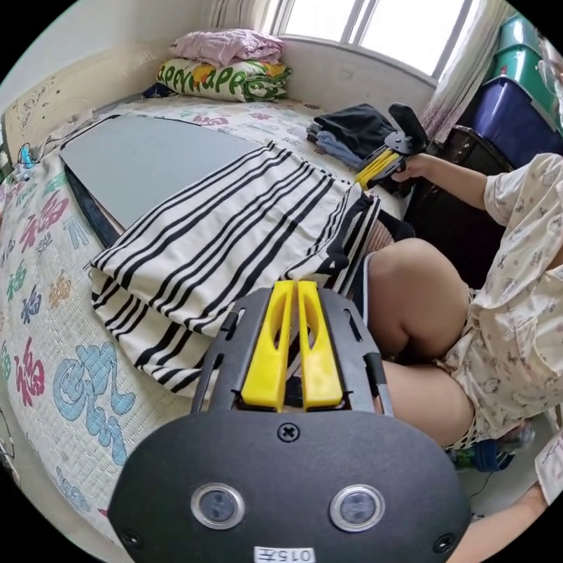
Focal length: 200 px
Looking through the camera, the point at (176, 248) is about 15 in away.
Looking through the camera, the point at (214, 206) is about 18 in away.
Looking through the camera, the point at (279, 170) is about 23 in away.
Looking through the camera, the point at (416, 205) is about 41 in away.
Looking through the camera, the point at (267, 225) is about 18 in away.
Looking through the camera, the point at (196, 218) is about 17 in away.
